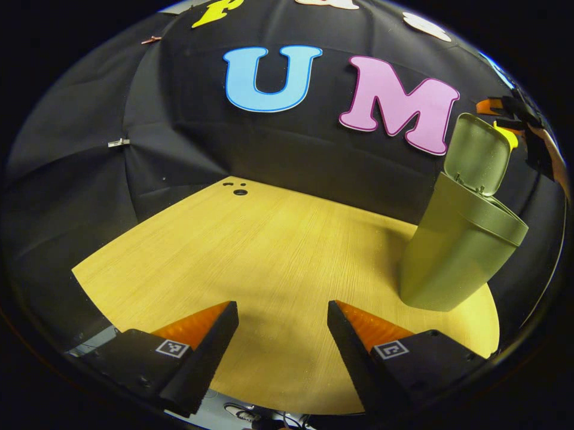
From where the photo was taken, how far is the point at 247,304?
0.988 feet

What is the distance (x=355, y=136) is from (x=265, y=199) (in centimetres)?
40.1

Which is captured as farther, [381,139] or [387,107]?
[381,139]

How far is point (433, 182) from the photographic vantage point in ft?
1.64

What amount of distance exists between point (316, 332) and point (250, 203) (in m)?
0.51

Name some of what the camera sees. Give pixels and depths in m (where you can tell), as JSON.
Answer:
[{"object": "olive-green garbage bin", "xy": [452, 251]}, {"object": "wooden table", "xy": [267, 251], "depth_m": 0.446}]

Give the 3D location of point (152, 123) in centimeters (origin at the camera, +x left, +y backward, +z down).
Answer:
(58.0, -59.3, -46.6)

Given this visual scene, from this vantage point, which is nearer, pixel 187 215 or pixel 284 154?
pixel 187 215

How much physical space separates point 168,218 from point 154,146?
1.495 ft

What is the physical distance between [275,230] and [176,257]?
10.76 inches

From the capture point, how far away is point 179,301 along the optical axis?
10.73 inches

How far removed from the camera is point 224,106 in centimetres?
55.8

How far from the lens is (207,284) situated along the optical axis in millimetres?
324

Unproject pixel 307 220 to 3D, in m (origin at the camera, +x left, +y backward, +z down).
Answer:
(-0.064, -0.607, 0.018)

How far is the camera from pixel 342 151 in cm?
56.7

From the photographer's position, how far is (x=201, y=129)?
0.65m

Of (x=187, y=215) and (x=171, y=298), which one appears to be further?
(x=187, y=215)

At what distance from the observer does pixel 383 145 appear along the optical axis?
0.51 metres
